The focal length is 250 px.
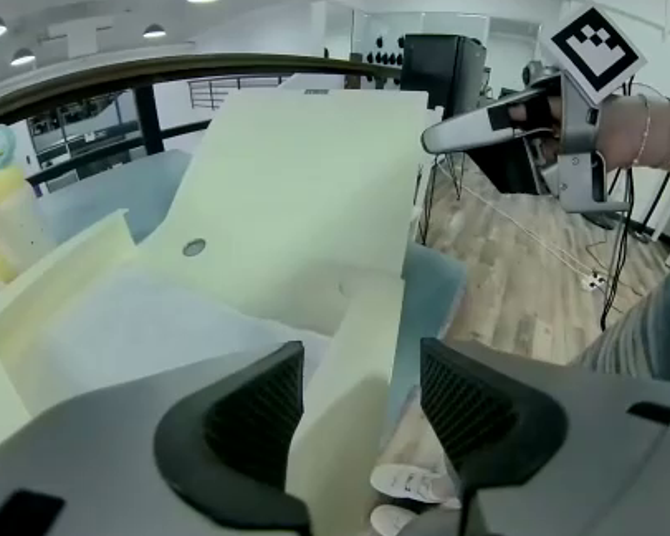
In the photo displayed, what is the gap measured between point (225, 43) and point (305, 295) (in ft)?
20.302

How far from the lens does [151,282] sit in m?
0.237

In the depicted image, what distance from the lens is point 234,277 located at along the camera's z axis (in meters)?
0.250

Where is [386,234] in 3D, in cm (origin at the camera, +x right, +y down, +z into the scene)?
(5.1, -3.3, 24.2)

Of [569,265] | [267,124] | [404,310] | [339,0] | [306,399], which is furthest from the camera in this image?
[339,0]

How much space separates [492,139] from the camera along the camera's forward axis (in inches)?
6.23

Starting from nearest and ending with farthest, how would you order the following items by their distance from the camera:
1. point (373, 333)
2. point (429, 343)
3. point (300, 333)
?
point (429, 343) → point (373, 333) → point (300, 333)

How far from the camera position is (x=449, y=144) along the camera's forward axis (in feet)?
0.600

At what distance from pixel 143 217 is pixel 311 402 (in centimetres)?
38.4

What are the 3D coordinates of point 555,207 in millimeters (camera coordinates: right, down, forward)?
(2270, -535, 1965)

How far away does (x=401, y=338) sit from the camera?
21.1 cm

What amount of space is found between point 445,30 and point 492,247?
4.247 metres

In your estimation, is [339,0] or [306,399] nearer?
[306,399]

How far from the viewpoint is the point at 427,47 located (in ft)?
3.184

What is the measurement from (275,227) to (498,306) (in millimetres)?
1317

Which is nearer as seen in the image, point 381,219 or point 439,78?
point 381,219

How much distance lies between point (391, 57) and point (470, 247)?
4.179 meters

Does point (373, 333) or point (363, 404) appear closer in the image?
point (363, 404)

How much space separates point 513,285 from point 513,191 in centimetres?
139.2

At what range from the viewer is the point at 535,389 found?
4.8 centimetres

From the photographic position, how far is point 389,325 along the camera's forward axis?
0.149 meters

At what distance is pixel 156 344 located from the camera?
0.611 feet

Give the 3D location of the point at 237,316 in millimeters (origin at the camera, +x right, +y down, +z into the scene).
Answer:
(-83, 43, 211)
